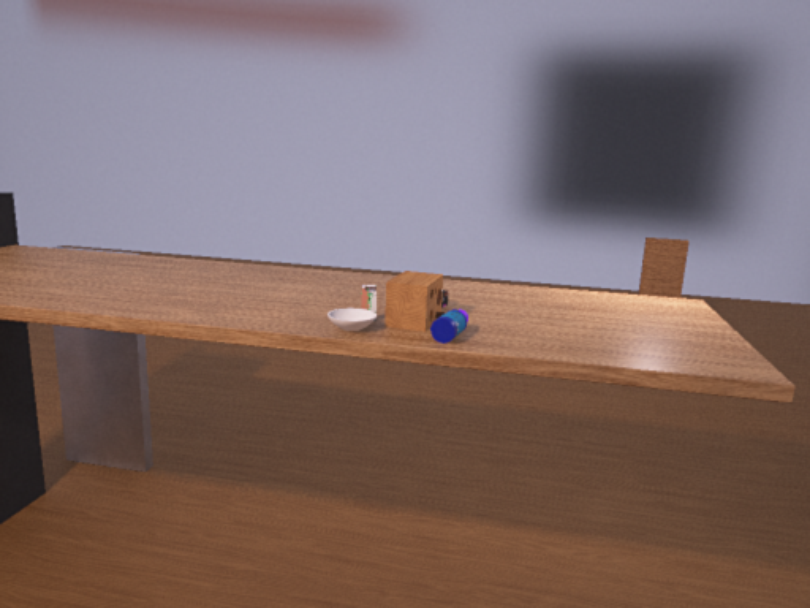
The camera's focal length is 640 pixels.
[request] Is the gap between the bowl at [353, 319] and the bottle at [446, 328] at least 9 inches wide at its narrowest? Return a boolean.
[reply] False
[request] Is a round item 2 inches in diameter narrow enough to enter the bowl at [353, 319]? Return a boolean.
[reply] True
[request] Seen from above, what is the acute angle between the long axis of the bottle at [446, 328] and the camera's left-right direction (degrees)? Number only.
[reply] 67
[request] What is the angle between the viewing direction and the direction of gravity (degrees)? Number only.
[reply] 76
